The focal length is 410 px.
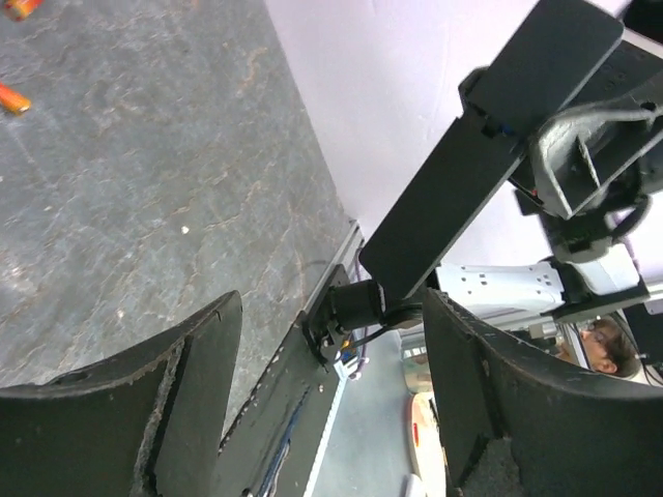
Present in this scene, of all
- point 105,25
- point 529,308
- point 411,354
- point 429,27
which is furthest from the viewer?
point 411,354

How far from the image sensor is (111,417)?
0.211 ft

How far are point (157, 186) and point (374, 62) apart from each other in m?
0.530

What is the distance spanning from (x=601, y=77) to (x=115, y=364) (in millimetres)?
283

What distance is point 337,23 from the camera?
701 mm

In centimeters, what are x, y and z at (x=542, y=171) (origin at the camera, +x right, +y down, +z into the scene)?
(9.8, -3.8, 19.4)

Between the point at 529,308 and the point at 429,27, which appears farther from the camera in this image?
the point at 429,27

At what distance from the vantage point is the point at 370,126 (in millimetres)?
754

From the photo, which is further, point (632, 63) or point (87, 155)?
point (87, 155)

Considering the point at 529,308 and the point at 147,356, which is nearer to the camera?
the point at 147,356

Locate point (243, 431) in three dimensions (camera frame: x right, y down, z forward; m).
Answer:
(-0.076, 0.148, 0.328)

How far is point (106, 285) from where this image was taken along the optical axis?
0.813 feet

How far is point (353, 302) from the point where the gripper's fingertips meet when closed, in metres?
0.385

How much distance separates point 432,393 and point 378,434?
34.3 centimetres

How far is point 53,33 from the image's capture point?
0.858 feet

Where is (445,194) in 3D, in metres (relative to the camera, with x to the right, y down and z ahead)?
(0.054, -0.028, 0.205)

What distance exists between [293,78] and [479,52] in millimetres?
323

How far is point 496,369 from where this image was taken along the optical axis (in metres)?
0.081

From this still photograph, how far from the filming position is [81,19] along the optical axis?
0.288m

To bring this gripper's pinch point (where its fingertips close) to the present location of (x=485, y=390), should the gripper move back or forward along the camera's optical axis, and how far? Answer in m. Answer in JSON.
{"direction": "back", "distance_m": 0.063}

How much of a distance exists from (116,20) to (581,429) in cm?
40.1

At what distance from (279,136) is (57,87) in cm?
34.3

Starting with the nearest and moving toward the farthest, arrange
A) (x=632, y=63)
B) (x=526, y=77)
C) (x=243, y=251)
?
(x=526, y=77)
(x=632, y=63)
(x=243, y=251)

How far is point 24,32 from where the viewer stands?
0.243 meters

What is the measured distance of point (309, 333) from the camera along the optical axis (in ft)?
1.555

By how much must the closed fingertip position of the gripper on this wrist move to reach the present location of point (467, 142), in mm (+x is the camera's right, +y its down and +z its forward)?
(66, -72, 48)

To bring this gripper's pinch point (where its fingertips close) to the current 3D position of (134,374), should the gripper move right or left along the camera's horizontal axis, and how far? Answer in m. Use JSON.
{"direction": "left", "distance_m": 0.037}
